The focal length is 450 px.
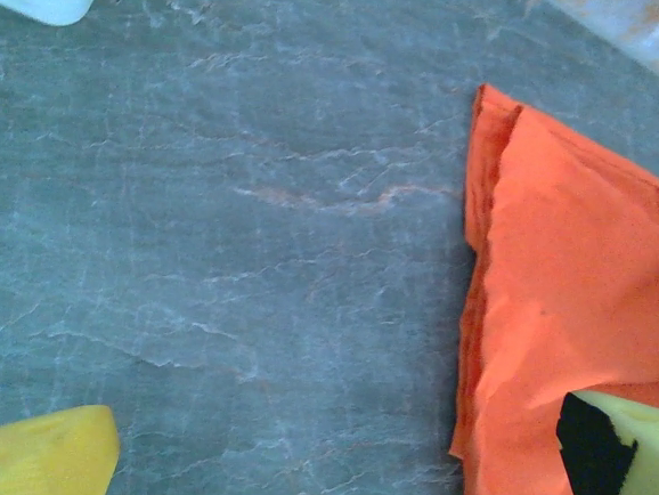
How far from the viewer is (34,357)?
0.20 m

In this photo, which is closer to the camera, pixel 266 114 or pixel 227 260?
pixel 227 260

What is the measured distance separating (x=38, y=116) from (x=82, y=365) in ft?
0.42

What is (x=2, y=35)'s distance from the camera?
0.23 meters

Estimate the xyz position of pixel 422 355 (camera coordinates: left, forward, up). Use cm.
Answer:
(-5.6, 27.1, -6.5)

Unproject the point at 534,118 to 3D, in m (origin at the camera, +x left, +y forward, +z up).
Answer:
(-0.159, 0.347, 0.100)

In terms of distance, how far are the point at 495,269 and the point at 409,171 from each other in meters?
0.09

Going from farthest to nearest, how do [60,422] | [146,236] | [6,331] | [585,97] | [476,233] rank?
[585,97] → [476,233] → [146,236] → [6,331] → [60,422]

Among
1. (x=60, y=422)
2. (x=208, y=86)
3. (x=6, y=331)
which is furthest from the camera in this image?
(x=208, y=86)

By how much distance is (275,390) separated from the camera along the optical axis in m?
0.23

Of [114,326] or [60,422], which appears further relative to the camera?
[114,326]

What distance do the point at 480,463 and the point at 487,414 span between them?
1.09 inches

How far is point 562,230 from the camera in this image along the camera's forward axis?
1.083ft

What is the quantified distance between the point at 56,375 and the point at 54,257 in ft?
0.18

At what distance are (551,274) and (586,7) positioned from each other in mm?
318

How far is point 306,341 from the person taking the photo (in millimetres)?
246

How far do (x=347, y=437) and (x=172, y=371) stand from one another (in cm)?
9.8

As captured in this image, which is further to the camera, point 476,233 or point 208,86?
point 476,233

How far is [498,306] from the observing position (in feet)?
0.93

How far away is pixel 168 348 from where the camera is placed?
8.62 inches

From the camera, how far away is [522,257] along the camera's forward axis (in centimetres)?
30.7

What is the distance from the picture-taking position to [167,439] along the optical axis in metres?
0.21

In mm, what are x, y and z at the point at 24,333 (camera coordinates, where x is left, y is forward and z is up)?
(136, 198, -39)
